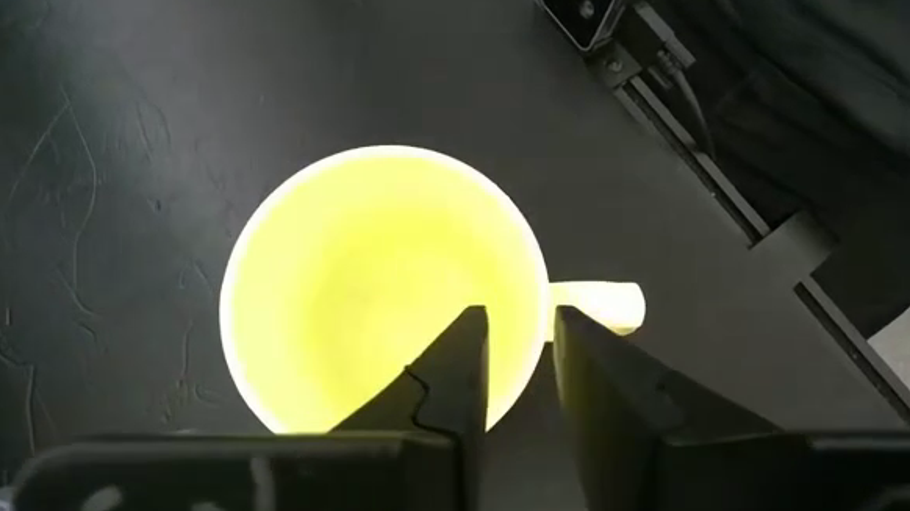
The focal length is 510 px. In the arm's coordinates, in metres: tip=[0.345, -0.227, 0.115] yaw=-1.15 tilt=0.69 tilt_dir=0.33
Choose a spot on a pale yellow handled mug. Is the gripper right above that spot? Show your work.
Pale yellow handled mug: at (386, 241)
Where the gripper would land: (509, 346)
Gap right in the image ≈ -0.038 m
Gap up in the image ≈ 0.042 m
Image right, in the arm's axes = (cos(yaw), sin(yaw)) = (cos(-1.15), sin(-1.15)) = (0.408, -0.913)
Image up, in the arm's axes = (-sin(yaw), cos(yaw)) = (0.913, 0.408)
Move = gap right × image right + gap up × image up = -0.038 × (0.408, -0.913) + 0.042 × (0.913, 0.408) = (0.023, 0.052) m
Target = tip + move = (0.345, -0.227) + (0.023, 0.052) = (0.368, -0.175) m
Length of the move = √(0.023² + 0.052²) = 0.057 m
Lined up (within 0.02 m)? 0.057 ≥ 0.02, so no
